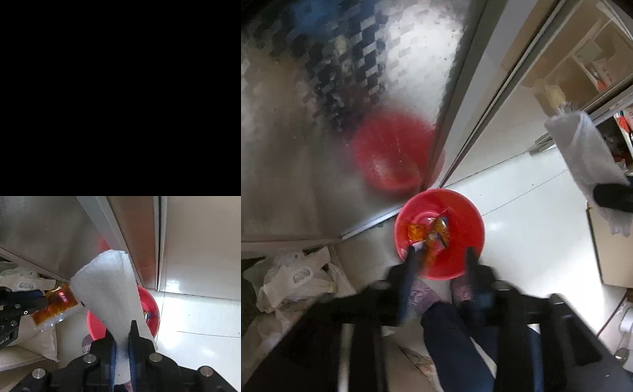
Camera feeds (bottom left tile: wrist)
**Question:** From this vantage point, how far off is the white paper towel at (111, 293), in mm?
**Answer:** 105 millimetres

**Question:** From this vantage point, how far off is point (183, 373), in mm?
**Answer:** 67 millimetres

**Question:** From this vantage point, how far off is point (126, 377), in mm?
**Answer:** 117 millimetres

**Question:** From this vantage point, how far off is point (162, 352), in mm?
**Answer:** 629 millimetres

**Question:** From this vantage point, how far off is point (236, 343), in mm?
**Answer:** 573 millimetres

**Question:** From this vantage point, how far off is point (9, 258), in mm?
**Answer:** 380 millimetres

